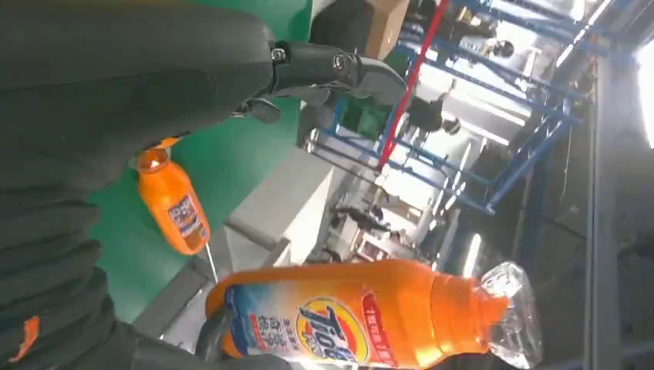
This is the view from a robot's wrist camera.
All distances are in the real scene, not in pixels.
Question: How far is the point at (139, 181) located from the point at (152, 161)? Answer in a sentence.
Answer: The distance is about 0.056 m.

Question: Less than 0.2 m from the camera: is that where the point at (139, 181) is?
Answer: No.

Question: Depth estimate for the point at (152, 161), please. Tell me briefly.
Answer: Roughly 0.505 m from the viewpoint.

